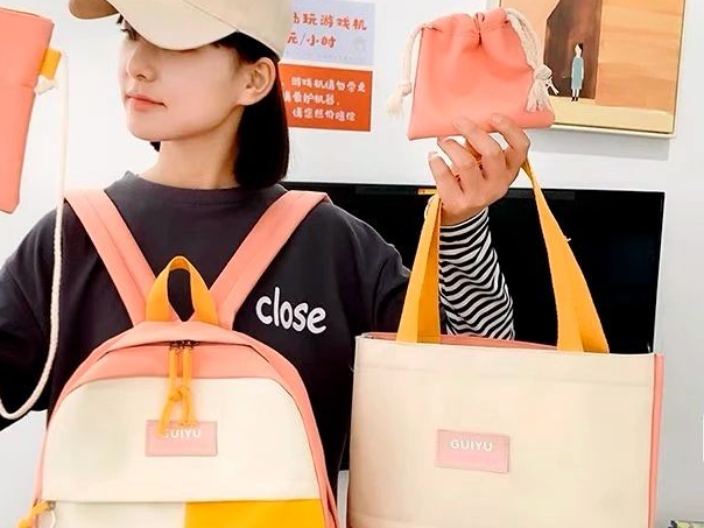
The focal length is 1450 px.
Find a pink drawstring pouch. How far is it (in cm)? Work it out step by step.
Position in the image: (473, 74)
Opposite edges: (396, 86), (544, 64)
Size in pixels = sqrt((544 - 396)^2 + (86 - 64)^2) = 150 px
True size ≈ 14.1 cm
Depth = focal length * true size / size in pixels = 1450 * 14.1 / 150 = 136.3 cm
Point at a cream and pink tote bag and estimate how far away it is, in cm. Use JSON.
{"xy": [506, 504], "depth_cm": 131.4}
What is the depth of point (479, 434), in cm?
131.4
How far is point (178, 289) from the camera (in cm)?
141.3
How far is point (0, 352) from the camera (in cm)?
140.9
